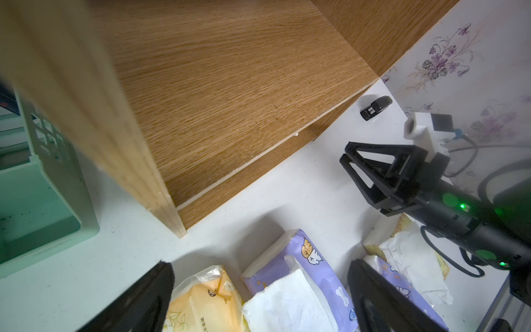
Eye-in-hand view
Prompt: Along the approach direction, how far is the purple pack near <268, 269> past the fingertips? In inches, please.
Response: 3.6 inches.

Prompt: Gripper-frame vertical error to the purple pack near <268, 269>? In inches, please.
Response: Down 5.0 inches.

